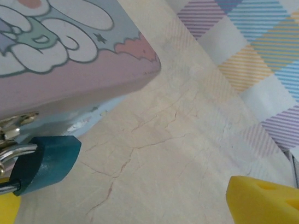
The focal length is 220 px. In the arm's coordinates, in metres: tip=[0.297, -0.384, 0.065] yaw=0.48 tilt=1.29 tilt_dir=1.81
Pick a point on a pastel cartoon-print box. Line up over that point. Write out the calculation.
Pastel cartoon-print box: at (53, 40)
Going straight down, the gripper lands at: (71, 215)
Offset right in the picture: about -0.052 m
Offset up in the picture: about 0.028 m
Picture right, in the arm's axes = (cos(yaw), sin(yaw)) = (cos(0.48), sin(0.48)) = (0.887, 0.462)
Picture up, in the arm's axes = (-sin(yaw), cos(yaw)) = (-0.462, 0.887)
Move = offset right * picture right + offset up * picture up = -0.052 * (0.887, 0.462) + 0.028 * (-0.462, 0.887) = (-0.059, 0.001) m
New position = tip + move = (0.297, -0.384) + (-0.059, 0.001) = (0.238, -0.383) m
Length of the move = sqrt((-0.059)^2 + 0.001^2) = 0.059 m
Lined up already (within 0.02 m)? 0.059 >= 0.02, so no
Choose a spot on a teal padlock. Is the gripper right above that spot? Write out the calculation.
Teal padlock: at (47, 158)
Going straight down, the gripper lands at: (71, 215)
Offset right in the picture: about -0.035 m
Offset up in the picture: about 0.005 m
Picture right, in the arm's axes = (cos(yaw), sin(yaw)) = (cos(0.48), sin(0.48)) = (0.887, 0.462)
Picture up, in the arm's axes = (-sin(yaw), cos(yaw)) = (-0.462, 0.887)
Move = offset right * picture right + offset up * picture up = -0.035 * (0.887, 0.462) + 0.005 * (-0.462, 0.887) = (-0.033, -0.012) m
New position = tip + move = (0.297, -0.384) + (-0.033, -0.012) = (0.264, -0.396) m
Length of the move = sqrt((-0.033)^2 + (-0.012)^2) = 0.035 m
Lined up (within 0.02 m)? 0.035 >= 0.02, so no
